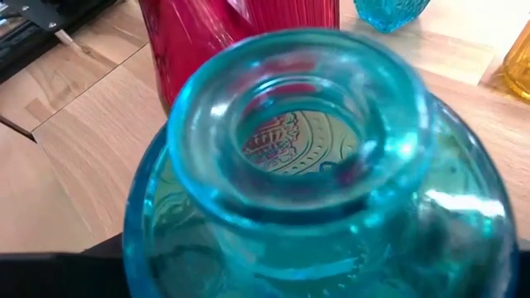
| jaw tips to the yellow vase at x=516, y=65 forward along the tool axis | 0.094 meters |
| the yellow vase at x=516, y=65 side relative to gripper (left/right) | Right |
